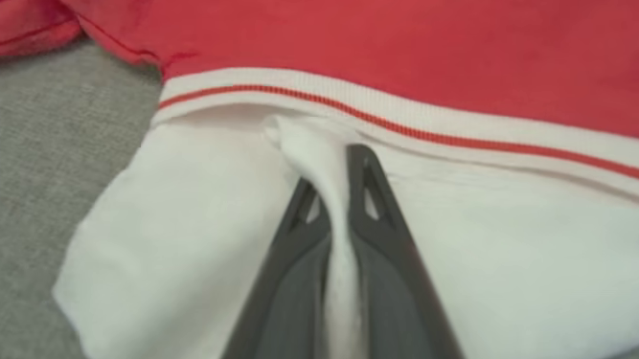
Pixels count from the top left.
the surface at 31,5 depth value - 16.1 centimeters
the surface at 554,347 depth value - 9.8 centimeters
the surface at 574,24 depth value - 13.2 centimeters
